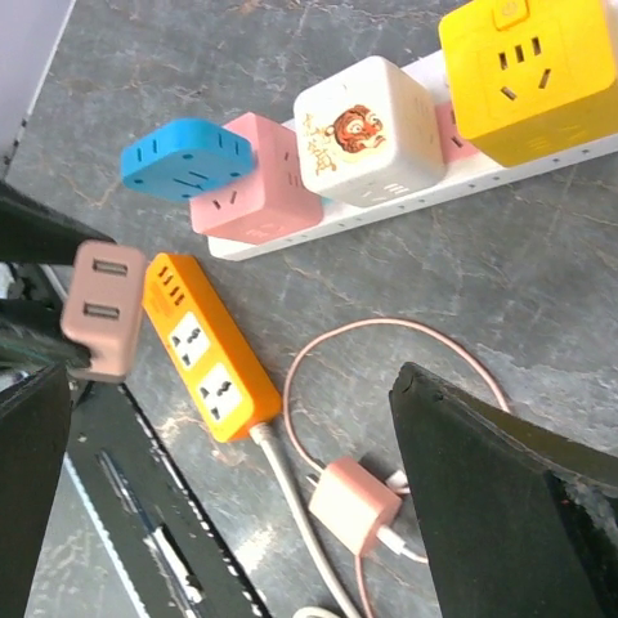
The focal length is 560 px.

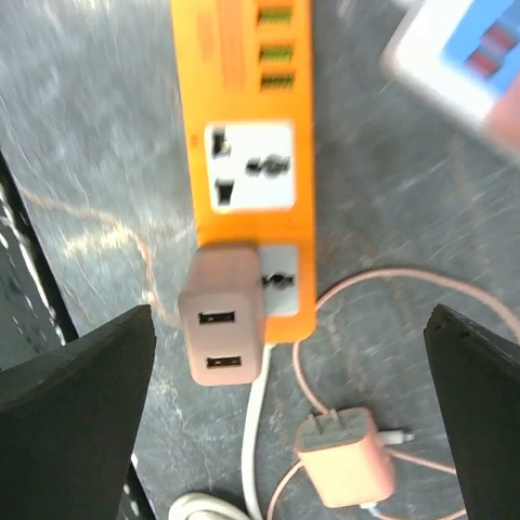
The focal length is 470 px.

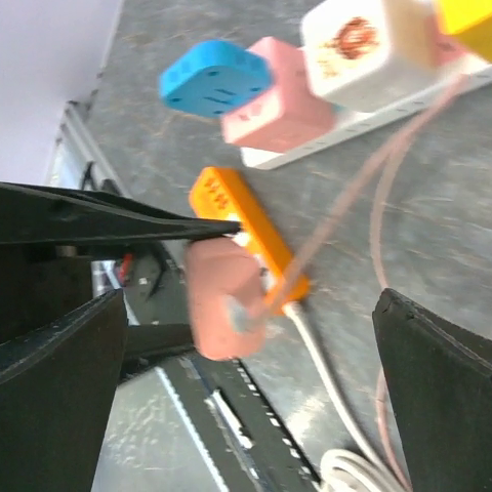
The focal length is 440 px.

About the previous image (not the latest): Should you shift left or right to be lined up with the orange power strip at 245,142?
Left.

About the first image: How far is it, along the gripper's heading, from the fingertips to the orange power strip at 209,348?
About 15.8 centimetres.

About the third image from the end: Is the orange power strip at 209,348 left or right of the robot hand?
Left.

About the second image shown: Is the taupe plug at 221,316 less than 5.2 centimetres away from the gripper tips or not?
Yes.

